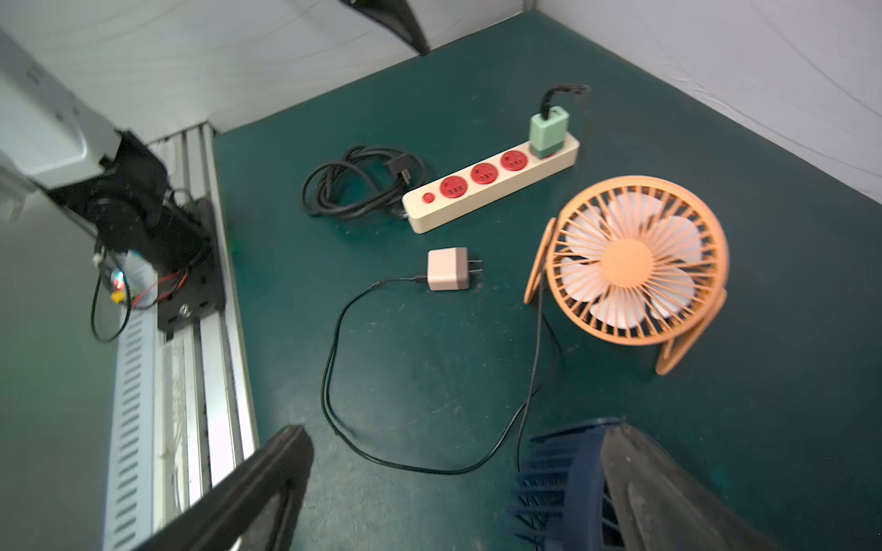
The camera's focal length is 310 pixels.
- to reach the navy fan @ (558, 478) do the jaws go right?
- yes
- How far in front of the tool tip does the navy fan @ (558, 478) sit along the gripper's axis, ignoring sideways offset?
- 0.050 m
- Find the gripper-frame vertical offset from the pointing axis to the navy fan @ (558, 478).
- down 0.096 m
